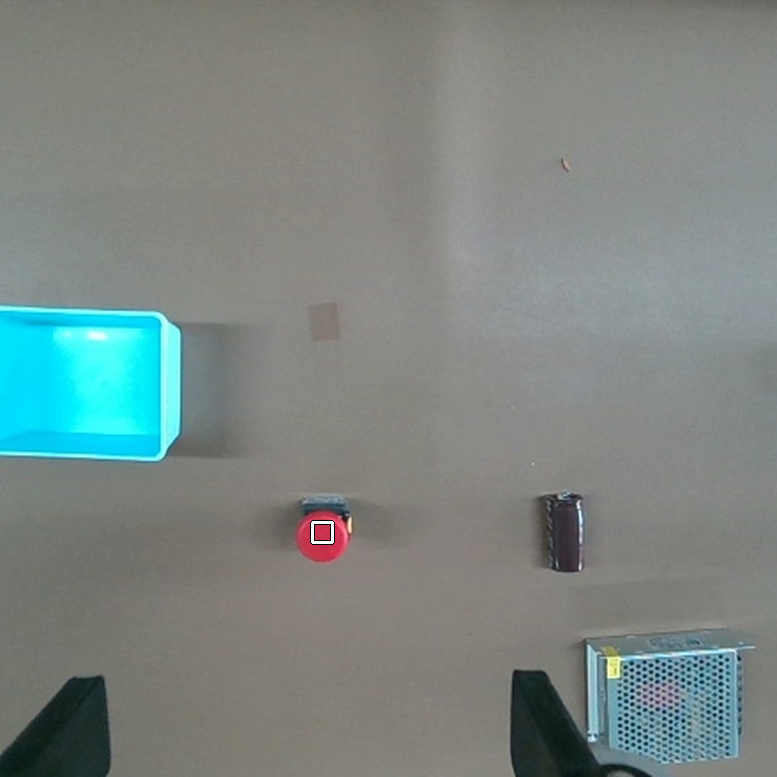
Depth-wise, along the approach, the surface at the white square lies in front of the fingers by 34.8 cm.
